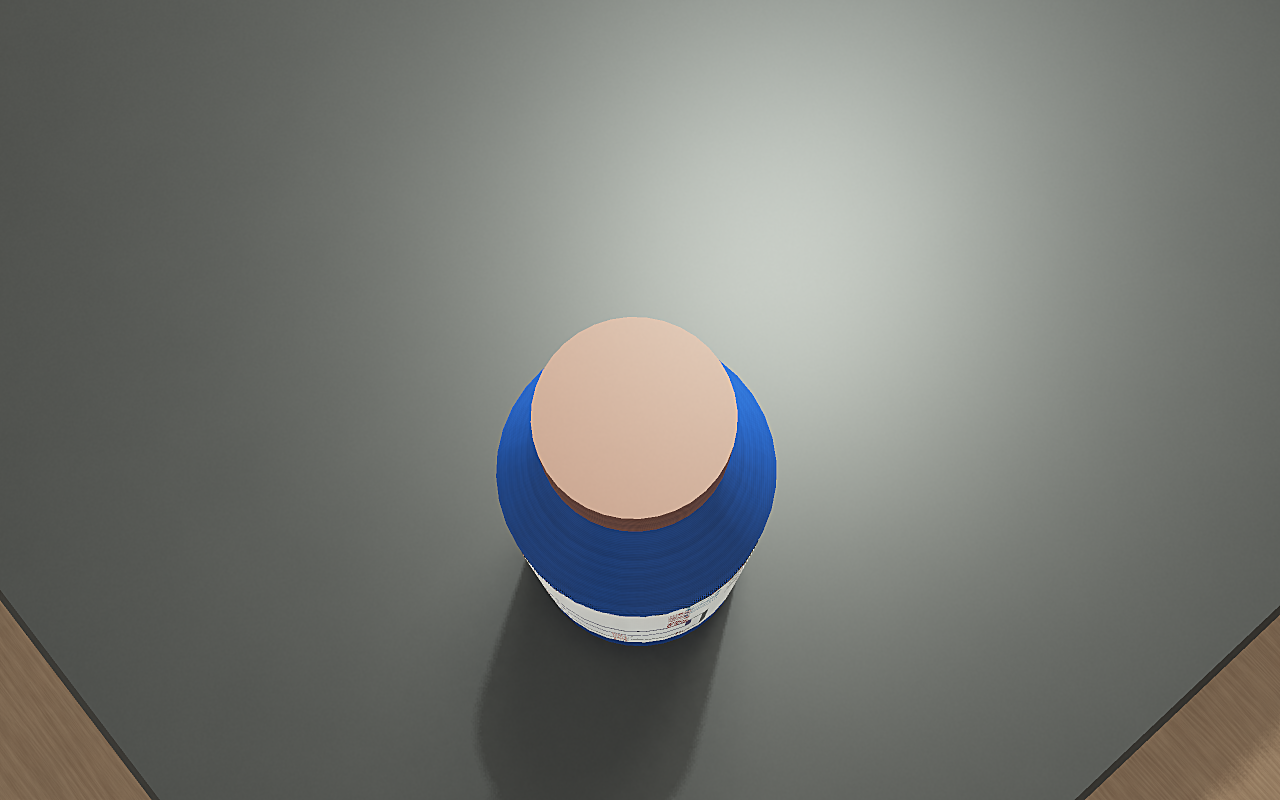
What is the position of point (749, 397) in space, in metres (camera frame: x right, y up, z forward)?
(0.019, 0.000, 0.253)

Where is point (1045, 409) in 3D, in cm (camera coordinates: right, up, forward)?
(9.8, -0.2, 35.4)

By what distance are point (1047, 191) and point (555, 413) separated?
0.654 ft

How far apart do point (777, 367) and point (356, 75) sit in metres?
0.131

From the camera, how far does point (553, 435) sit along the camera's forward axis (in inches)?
8.35

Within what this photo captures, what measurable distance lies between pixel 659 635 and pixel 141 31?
20.7 cm

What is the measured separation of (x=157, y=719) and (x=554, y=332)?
12.9cm

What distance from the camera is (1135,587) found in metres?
0.345

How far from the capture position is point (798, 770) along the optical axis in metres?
0.336

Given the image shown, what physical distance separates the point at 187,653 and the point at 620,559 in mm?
153

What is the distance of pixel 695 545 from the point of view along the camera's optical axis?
236 mm

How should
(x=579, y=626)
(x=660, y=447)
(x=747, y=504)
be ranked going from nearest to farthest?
1. (x=660, y=447)
2. (x=747, y=504)
3. (x=579, y=626)

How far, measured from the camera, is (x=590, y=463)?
21.1 centimetres

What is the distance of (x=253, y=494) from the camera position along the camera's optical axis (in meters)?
0.351

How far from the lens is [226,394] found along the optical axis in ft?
1.169

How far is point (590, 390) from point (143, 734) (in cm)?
18.2

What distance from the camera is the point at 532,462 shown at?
23.5cm

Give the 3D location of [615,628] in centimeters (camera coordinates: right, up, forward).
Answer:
(-0.5, -4.6, 29.4)

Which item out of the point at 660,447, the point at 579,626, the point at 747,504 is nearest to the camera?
the point at 660,447

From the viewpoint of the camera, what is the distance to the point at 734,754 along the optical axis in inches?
13.25

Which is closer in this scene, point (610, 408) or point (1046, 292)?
point (610, 408)

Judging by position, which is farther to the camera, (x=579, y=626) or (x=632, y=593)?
(x=579, y=626)

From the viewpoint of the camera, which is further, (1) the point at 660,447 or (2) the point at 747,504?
(2) the point at 747,504
